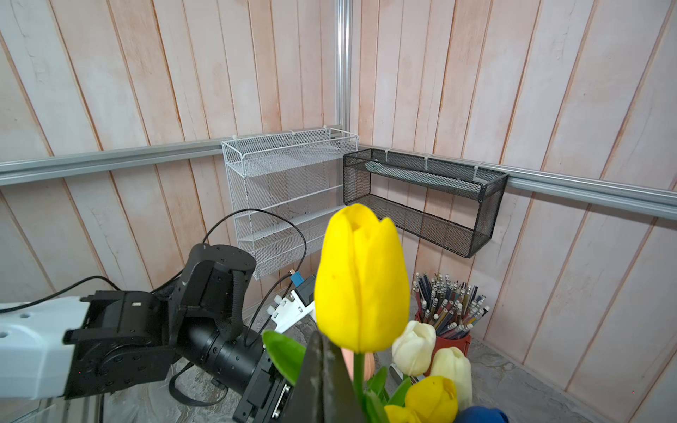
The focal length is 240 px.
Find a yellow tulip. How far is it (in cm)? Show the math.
Pixel: (431, 401)
Edge pixels: (405, 399), (456, 399)
Apparent size = 456 − 405 = 51 px
Physical size ≈ 3.8 cm
Depth = focal length × physical size / apparent size = 240 × 3.8 / 51 = 17.9 cm
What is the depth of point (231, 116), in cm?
58.1
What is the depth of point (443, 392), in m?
0.176
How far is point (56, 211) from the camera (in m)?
0.431
